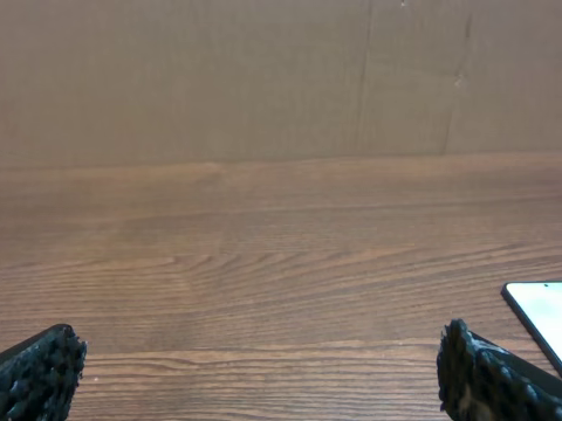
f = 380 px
The point at (427, 358) vs the point at (55, 85): is the first one nearer the camera? Write 1 for yes and 0 for no.
1
Which is further into the scene, the point at (104, 288) or the point at (67, 126)?
point at (67, 126)
So how far away from us is the point at (548, 28) in this picture? Give it in mm. Leave out the unit.
555
Let me know the depth of the point at (491, 252). Give it in mm. Leave out the unit.
402
